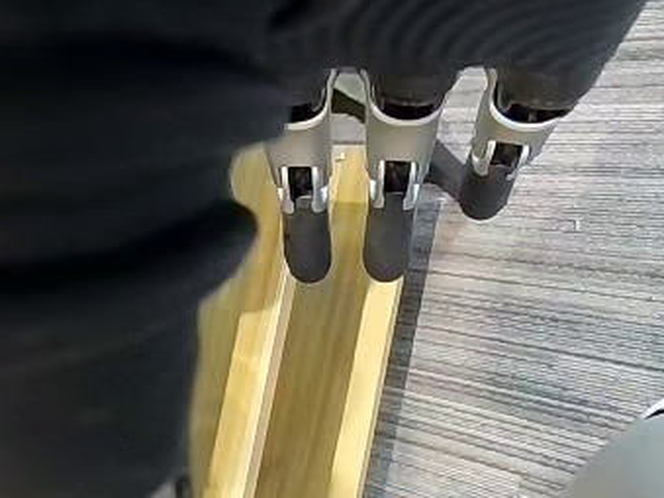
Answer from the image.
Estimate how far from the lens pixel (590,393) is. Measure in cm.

50.6

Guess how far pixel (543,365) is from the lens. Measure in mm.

532

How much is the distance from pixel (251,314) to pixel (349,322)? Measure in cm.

16.4

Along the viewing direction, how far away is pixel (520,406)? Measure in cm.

53.8

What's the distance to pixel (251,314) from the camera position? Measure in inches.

15.5

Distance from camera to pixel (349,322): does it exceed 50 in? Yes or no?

no

